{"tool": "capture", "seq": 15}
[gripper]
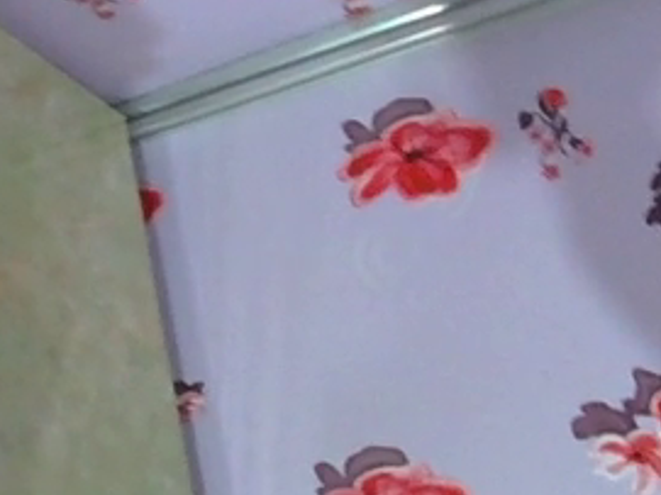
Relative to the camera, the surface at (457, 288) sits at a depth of 0.760 meters.
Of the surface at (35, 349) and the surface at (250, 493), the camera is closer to the surface at (35, 349).
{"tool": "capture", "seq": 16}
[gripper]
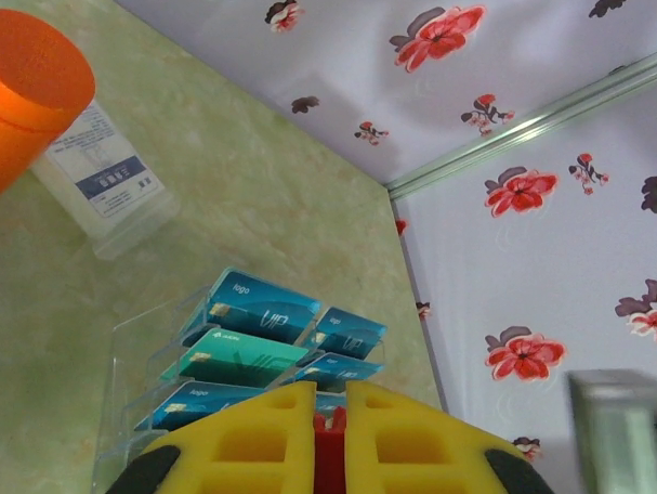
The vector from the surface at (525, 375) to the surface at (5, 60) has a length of 0.724 meters.
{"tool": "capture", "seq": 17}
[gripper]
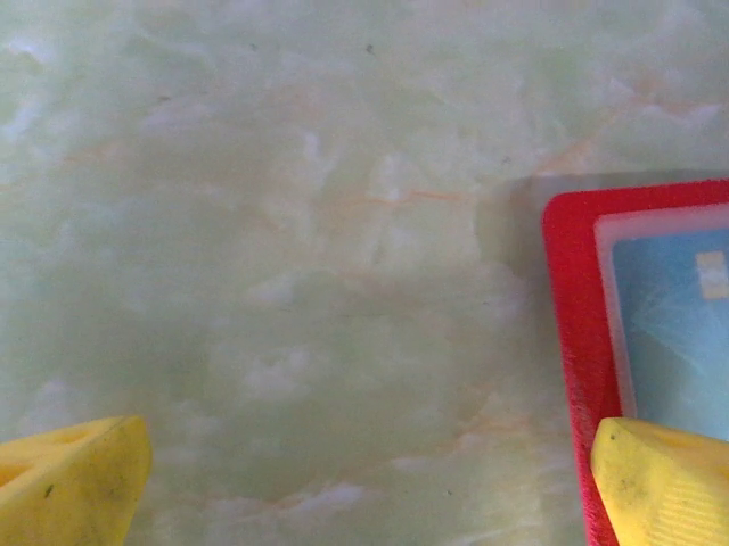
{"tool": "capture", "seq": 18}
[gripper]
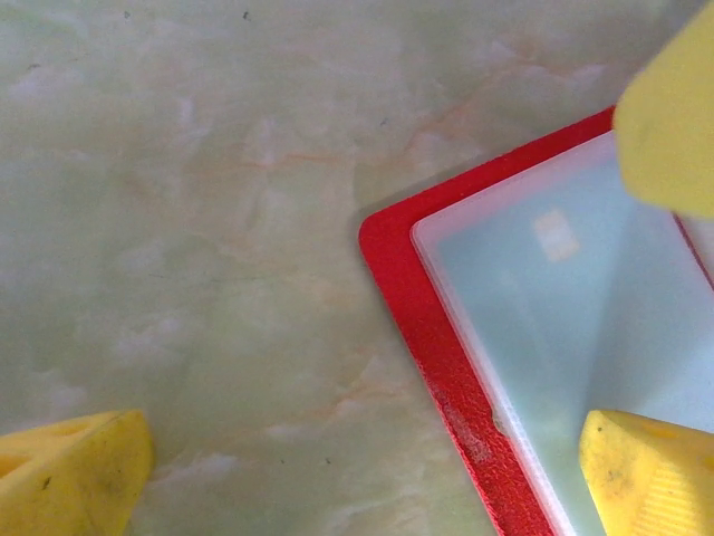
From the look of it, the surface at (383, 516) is 0.097 meters from the camera.
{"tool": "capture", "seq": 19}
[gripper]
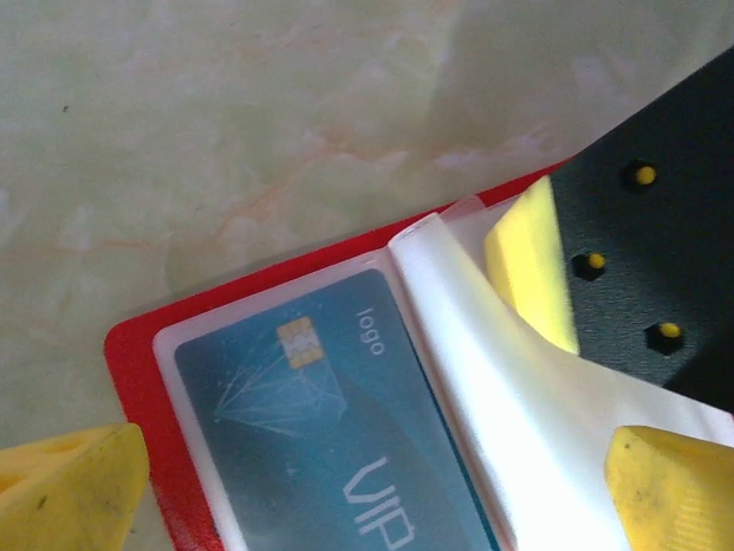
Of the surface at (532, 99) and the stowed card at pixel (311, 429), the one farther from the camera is the surface at (532, 99).
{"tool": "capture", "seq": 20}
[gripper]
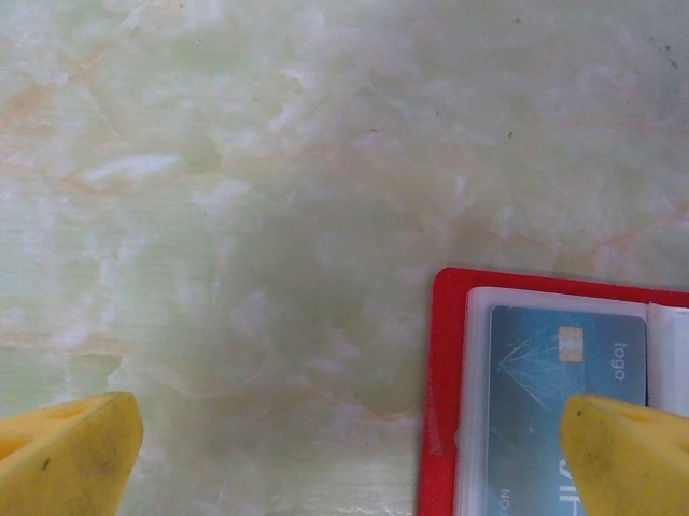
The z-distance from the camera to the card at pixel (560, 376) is 0.133 meters.
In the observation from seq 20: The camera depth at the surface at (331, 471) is 0.132 meters.
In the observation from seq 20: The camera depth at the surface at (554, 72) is 0.162 meters.
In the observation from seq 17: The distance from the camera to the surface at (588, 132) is 0.114 meters.
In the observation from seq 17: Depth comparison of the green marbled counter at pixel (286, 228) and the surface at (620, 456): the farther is the green marbled counter at pixel (286, 228).
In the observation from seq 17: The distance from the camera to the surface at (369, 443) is 0.103 meters.
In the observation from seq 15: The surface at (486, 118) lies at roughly 0.778 meters from the camera.
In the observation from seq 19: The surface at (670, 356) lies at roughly 0.078 meters from the camera.
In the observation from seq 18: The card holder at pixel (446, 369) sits 0.101 meters from the camera.
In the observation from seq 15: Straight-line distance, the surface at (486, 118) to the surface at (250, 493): 0.349 meters.
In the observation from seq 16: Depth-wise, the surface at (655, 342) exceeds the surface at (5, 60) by 0.412 meters.
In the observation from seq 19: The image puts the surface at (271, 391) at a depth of 0.116 meters.
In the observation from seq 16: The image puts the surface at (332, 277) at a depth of 0.548 meters.
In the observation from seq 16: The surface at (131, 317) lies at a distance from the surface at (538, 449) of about 0.621 meters.
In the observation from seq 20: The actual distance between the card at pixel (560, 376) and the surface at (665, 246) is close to 0.070 meters.
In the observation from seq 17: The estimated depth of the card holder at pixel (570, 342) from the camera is 0.102 meters.
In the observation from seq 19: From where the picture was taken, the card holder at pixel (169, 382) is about 0.115 meters away.
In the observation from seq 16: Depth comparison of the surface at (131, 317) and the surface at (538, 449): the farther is the surface at (538, 449).
